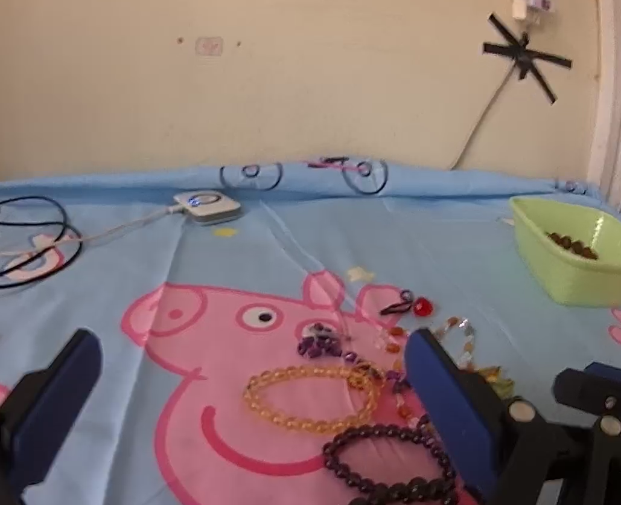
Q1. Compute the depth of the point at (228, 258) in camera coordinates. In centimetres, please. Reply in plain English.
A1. The camera sees the point at (228, 258) at a depth of 33.5 cm.

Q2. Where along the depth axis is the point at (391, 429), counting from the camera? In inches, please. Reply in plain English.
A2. The camera sees the point at (391, 429) at a depth of 7.0 in.

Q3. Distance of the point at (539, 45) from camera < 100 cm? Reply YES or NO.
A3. YES

